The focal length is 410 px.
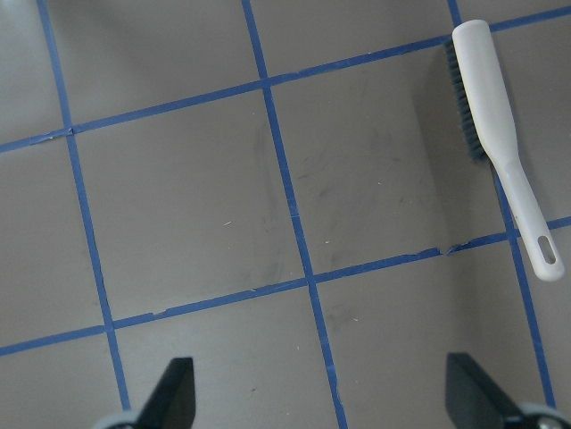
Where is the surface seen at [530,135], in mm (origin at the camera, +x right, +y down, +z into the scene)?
(281, -93, 477)

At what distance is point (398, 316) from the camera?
0.48 metres

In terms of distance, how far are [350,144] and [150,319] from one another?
312mm

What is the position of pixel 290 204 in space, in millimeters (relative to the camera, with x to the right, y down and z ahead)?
(4, -14, 485)

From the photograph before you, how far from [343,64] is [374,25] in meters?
0.06

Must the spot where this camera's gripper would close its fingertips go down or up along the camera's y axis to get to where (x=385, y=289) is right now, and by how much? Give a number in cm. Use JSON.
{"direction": "down", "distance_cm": 2.7}

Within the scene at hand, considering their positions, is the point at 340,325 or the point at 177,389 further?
the point at 340,325

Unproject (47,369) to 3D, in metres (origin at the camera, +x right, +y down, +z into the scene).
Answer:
(-0.285, 0.183, 0.491)

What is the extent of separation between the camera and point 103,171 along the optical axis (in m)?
0.49

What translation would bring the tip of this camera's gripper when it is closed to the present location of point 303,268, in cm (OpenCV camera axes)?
(0.8, 0.4, 32.3)

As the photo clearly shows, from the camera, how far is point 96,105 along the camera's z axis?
0.49 meters

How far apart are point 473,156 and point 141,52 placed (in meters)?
0.41

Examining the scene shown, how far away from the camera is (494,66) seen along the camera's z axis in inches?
16.91

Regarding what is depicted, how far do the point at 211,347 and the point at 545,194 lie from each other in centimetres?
42.6

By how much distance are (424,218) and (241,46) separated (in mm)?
294

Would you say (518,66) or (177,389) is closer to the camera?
(177,389)

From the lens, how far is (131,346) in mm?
489

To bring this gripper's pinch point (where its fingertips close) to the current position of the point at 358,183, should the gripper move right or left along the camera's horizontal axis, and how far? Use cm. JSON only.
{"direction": "right", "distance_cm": 7.1}

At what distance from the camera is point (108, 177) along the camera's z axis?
49.3 cm

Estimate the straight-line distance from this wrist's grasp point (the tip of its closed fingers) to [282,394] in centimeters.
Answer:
35.5

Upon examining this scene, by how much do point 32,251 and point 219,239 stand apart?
225 mm

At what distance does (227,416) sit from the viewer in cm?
48.4

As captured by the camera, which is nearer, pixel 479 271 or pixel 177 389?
pixel 177 389

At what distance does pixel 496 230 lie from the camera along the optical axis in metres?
0.48

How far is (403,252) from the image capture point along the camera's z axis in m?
0.48
